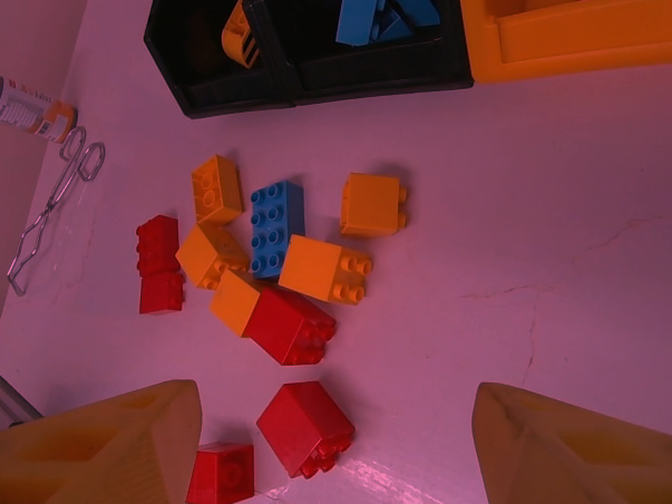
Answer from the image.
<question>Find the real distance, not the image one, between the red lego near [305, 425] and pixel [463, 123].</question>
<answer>approx 7.4 in</answer>
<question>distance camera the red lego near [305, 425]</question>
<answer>About 9.2 in.</answer>
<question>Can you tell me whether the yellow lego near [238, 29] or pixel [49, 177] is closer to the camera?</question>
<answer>The yellow lego near [238, 29] is the nearer one.</answer>
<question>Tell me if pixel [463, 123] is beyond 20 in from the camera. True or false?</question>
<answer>False</answer>
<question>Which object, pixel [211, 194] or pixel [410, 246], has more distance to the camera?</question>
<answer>Pixel [211, 194] lies farther out.</answer>
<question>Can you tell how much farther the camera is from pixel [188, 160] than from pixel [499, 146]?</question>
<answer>6.5 in more distance.</answer>
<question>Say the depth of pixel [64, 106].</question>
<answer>Approximately 21.7 in.</answer>
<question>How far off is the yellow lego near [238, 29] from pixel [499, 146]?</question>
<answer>Around 9.3 in.</answer>
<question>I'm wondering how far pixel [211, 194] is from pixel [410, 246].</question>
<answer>I get 6.5 in.</answer>
